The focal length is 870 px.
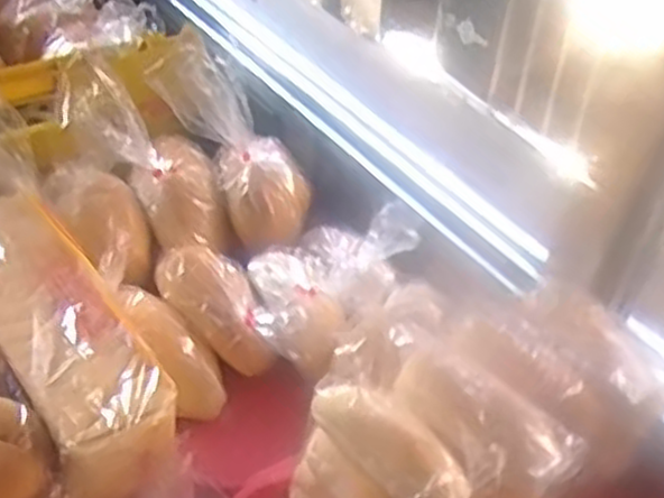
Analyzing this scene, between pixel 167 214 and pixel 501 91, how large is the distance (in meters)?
1.74

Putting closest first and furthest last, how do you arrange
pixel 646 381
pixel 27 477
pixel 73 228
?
1. pixel 27 477
2. pixel 646 381
3. pixel 73 228

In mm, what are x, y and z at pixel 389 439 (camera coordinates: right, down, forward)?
(38, 127, 580)

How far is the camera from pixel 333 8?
2.83 m

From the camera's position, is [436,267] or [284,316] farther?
[436,267]

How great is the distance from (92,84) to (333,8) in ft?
7.01

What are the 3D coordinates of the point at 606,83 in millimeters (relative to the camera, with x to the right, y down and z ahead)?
(641, -387, 2196)

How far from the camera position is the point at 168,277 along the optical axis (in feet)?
2.53

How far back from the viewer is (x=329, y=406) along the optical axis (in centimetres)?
61.4

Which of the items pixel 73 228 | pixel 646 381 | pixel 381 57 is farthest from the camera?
pixel 381 57

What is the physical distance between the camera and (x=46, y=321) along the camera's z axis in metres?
0.68

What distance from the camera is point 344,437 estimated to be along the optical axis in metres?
0.60

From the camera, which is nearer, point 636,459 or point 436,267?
point 636,459

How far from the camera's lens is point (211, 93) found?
80.2 cm

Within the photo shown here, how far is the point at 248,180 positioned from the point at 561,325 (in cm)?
33.7

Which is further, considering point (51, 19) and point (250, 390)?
point (51, 19)

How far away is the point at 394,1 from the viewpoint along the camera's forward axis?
98.14 inches

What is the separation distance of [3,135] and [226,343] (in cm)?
33.1

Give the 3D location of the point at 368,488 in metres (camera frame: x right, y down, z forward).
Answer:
(0.025, 0.167, 0.601)

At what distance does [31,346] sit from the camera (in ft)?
2.15

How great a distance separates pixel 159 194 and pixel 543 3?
1.65m

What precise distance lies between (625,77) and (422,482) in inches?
71.15

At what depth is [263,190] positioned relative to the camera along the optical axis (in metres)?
0.85
